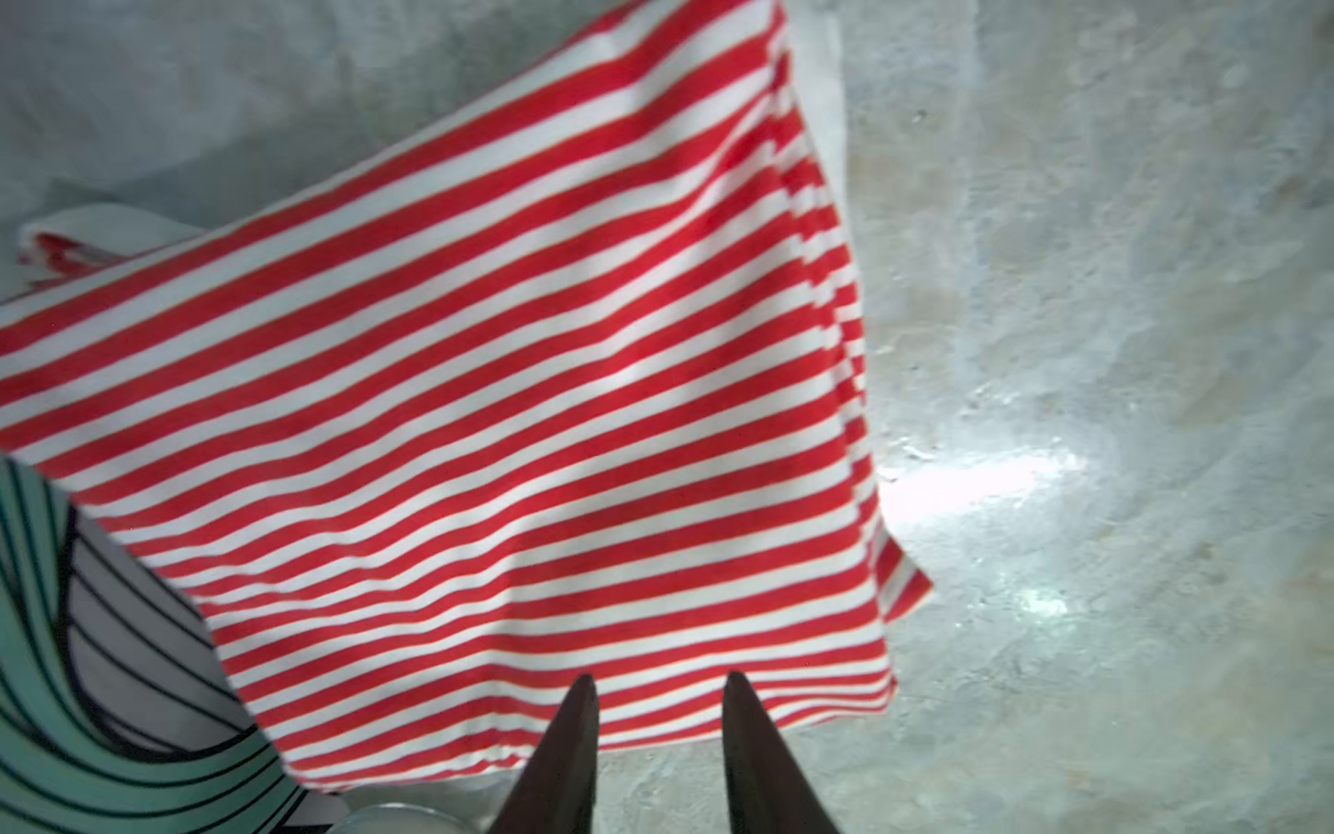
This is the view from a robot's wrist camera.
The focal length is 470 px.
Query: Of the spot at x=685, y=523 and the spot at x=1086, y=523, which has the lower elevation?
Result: the spot at x=1086, y=523
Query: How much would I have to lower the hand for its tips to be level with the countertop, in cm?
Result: 6.3 centimetres
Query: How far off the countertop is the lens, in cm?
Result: 13.1 centimetres
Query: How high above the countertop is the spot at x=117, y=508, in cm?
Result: 2.7 centimetres
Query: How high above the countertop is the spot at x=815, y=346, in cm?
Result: 2.7 centimetres
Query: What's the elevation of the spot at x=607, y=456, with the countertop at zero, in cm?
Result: 2.0 centimetres
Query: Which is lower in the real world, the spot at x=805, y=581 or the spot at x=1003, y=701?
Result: the spot at x=1003, y=701
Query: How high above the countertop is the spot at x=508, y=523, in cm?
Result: 2.0 centimetres
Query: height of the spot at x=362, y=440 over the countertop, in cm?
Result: 2.3 centimetres
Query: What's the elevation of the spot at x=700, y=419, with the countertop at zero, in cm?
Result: 2.2 centimetres
